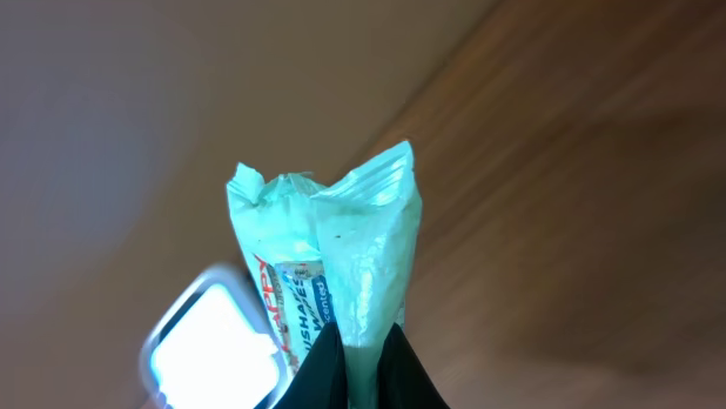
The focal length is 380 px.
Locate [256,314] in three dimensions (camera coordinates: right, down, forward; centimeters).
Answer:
(-6.4, 6.6, 22.8)

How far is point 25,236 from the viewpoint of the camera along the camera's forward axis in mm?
229

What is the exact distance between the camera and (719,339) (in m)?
0.169

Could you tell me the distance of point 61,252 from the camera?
247 millimetres

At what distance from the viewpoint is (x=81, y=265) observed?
0.855ft

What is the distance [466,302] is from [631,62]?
17.9 cm

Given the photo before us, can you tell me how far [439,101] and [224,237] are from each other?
0.206 metres

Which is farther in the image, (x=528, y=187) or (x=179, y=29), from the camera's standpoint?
(x=528, y=187)

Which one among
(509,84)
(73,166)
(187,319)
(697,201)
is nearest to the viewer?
(697,201)

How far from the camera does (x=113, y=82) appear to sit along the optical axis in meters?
0.203

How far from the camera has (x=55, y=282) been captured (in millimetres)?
259

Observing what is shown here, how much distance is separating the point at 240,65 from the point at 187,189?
0.096 meters

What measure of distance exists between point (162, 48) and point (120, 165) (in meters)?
0.077

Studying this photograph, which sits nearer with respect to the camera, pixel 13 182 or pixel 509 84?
pixel 13 182

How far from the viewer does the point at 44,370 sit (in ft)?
0.985

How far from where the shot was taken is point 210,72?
226mm

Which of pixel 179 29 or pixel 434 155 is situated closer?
pixel 179 29

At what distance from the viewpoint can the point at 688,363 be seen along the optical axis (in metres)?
0.172

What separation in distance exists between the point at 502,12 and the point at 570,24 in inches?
2.21

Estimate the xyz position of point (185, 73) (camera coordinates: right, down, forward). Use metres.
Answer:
(-0.103, -0.076, 0.218)

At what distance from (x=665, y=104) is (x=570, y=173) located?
0.202ft

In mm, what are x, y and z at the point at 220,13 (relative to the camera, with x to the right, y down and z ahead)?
(-79, -106, 209)

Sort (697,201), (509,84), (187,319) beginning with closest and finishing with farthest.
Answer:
(697,201) → (187,319) → (509,84)
